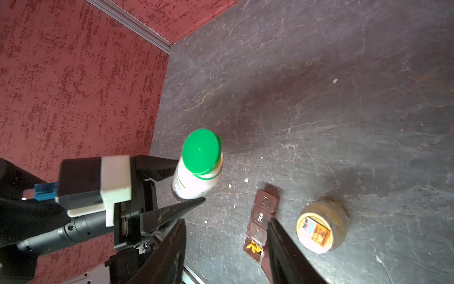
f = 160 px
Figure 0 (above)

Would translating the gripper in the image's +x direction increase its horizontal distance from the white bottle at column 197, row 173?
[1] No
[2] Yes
2
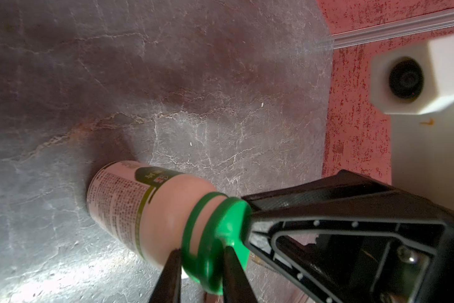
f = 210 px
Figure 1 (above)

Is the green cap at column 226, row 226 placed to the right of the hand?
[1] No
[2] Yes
2
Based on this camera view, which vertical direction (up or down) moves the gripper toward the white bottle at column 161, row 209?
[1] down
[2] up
2
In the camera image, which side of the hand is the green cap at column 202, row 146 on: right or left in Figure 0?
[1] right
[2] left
2
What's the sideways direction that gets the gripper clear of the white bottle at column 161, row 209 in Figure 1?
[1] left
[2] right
2
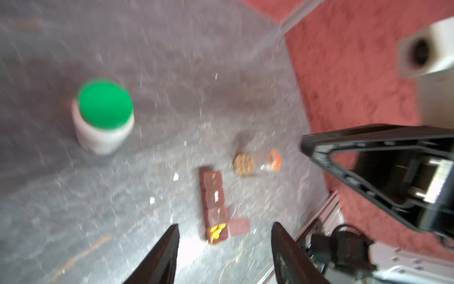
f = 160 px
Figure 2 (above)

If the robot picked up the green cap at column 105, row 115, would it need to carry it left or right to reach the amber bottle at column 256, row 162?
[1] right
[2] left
1
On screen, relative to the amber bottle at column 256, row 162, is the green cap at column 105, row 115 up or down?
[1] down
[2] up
2
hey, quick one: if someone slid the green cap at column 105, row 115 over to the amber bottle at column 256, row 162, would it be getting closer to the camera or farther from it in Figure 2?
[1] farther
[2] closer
1
